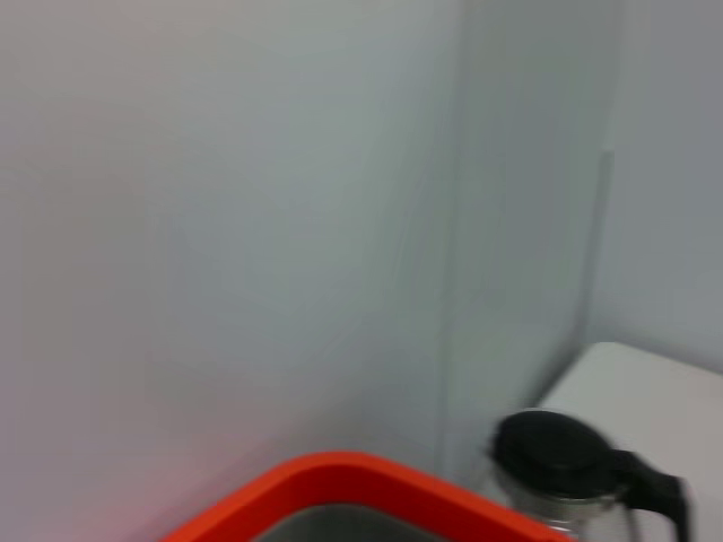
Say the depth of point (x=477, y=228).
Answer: 18.1 inches
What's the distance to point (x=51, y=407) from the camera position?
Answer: 8.6 inches
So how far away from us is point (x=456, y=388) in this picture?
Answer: 19.6 inches
